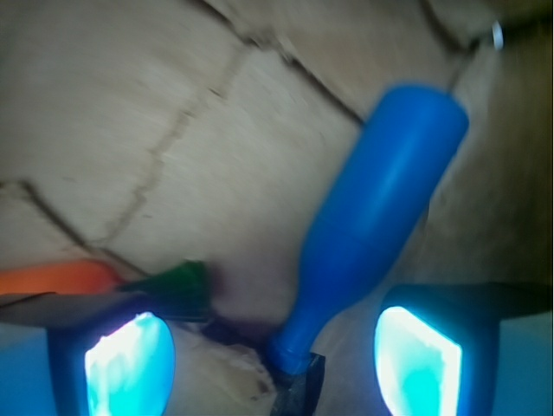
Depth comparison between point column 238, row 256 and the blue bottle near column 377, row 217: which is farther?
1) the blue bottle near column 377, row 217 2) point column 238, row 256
2
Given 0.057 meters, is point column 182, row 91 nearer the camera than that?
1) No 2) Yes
1
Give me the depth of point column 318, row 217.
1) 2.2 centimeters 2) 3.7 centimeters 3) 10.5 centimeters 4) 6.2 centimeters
3
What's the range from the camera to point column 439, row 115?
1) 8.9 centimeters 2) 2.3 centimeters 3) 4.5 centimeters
1
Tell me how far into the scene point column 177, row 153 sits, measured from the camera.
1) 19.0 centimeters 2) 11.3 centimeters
2
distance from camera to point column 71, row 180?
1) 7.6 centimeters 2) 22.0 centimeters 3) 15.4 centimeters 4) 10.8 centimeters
4
